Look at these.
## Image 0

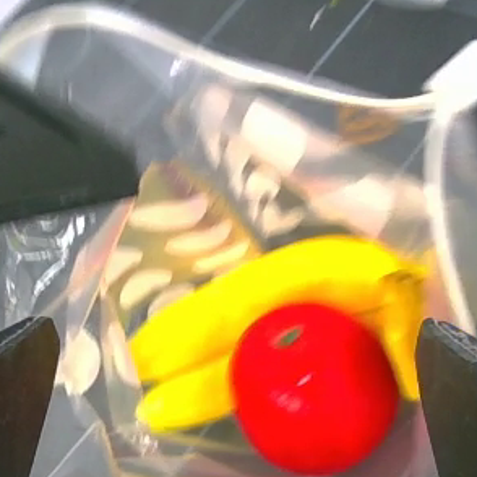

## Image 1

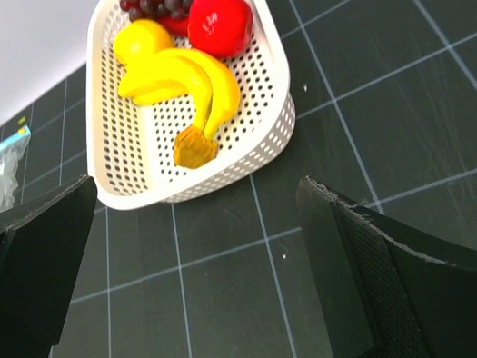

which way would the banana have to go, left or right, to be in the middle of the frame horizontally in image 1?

Right.

